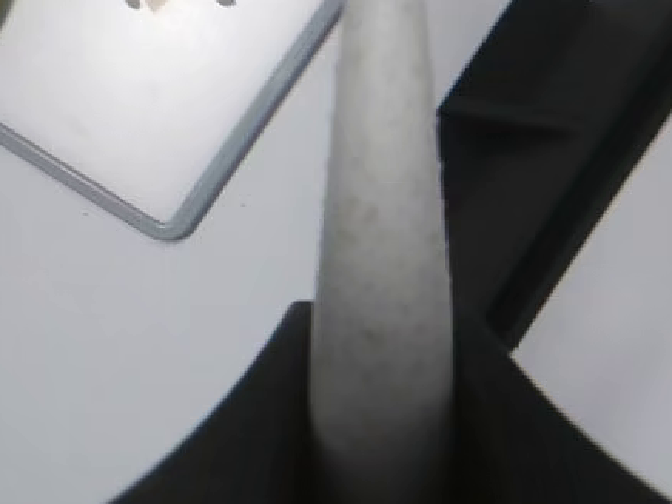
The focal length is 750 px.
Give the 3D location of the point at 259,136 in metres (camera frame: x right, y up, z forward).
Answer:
(-0.034, 0.051, 0.336)

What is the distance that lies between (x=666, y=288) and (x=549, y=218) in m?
0.163

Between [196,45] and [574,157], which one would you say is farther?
[196,45]

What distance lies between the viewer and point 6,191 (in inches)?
13.19

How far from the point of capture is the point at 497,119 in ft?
0.924

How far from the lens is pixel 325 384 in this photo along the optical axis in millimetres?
85

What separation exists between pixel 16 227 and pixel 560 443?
305mm

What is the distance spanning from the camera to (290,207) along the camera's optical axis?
341 millimetres

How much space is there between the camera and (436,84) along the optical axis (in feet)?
1.098

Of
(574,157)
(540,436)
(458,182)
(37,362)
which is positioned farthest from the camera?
(37,362)

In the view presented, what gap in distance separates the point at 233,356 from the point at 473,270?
14.2 centimetres

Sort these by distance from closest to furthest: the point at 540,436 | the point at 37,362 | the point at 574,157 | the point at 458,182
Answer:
1. the point at 540,436
2. the point at 574,157
3. the point at 458,182
4. the point at 37,362

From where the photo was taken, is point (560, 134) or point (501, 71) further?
point (501, 71)

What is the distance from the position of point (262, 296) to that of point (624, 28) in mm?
190

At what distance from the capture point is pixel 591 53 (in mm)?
258

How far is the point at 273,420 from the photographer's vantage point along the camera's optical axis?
0.085 metres

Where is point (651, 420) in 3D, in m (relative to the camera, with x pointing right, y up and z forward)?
(0.151, -0.080, 0.360)

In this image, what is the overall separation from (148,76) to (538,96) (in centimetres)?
16.4

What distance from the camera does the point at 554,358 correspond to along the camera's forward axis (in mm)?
354

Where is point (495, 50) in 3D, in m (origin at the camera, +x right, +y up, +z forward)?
(0.071, 0.090, 0.328)

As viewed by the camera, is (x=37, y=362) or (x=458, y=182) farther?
(x=37, y=362)

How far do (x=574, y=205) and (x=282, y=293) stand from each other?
158 millimetres

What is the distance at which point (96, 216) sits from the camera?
0.338 metres
